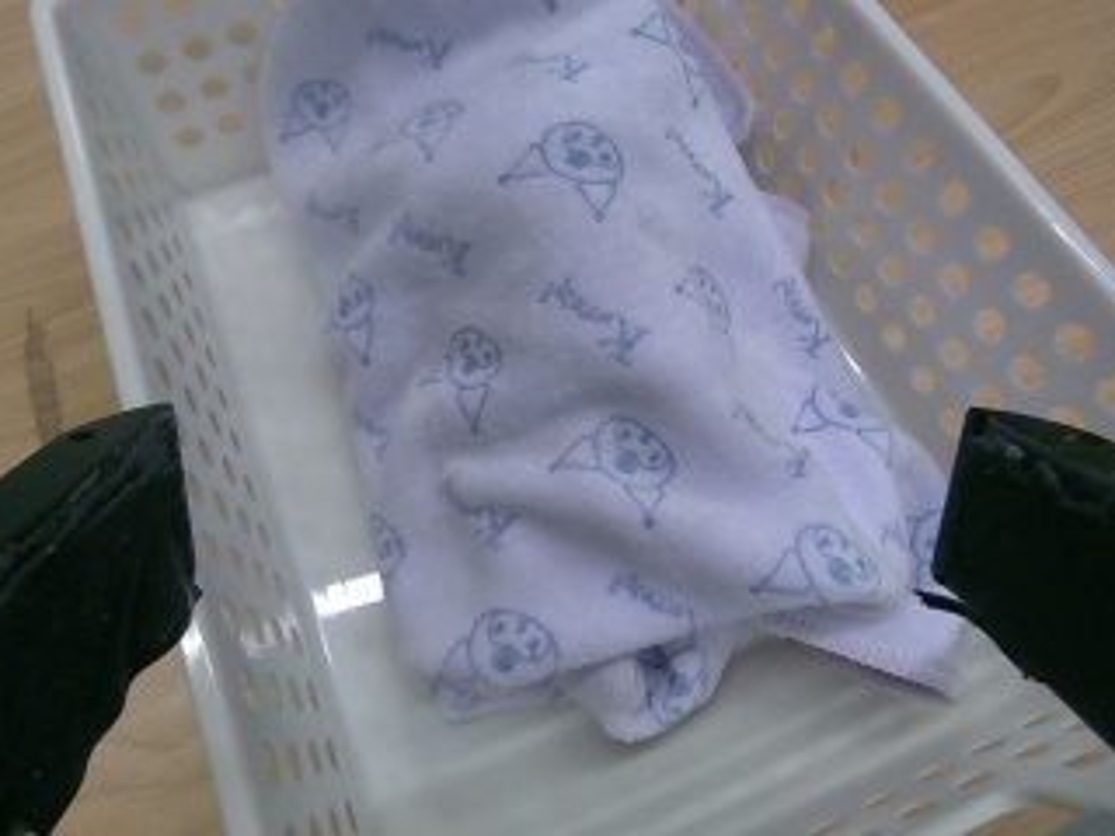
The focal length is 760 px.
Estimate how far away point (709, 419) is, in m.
0.178
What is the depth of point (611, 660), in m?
0.181
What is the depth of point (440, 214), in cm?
20.1
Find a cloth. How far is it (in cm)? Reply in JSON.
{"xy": [649, 492], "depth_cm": 17.6}
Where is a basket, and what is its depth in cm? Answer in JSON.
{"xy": [984, 311], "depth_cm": 19.5}
